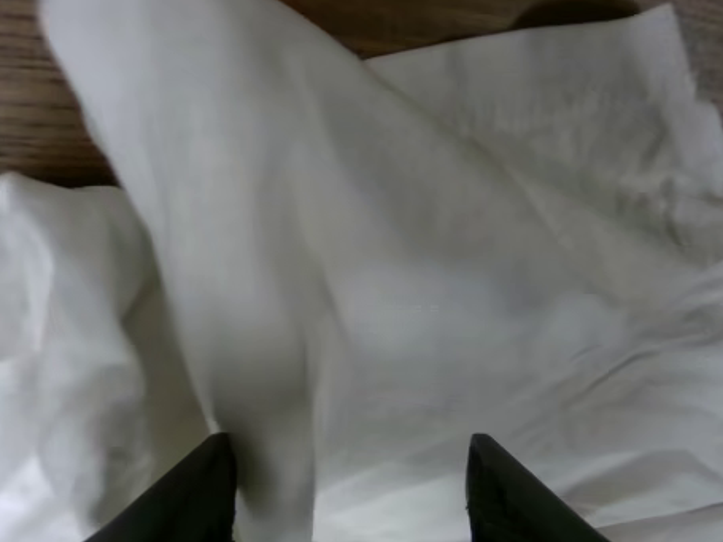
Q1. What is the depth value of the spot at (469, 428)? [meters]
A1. 0.161 meters.

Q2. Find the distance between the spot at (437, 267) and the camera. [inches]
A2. 5.1 inches.

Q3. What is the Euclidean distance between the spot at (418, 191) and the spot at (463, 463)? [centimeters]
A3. 9.7 centimeters.

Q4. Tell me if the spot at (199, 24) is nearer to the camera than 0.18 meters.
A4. Yes.

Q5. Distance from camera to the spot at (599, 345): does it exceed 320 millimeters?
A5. No.

